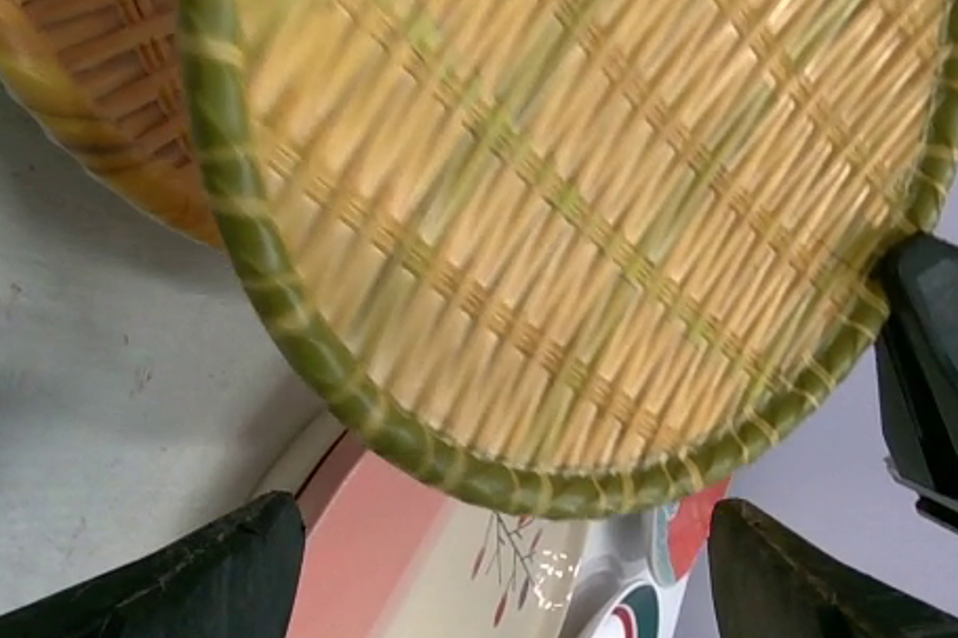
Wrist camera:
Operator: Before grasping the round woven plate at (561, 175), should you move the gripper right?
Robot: Yes.
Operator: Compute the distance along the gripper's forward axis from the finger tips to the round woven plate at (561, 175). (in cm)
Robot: 5.5
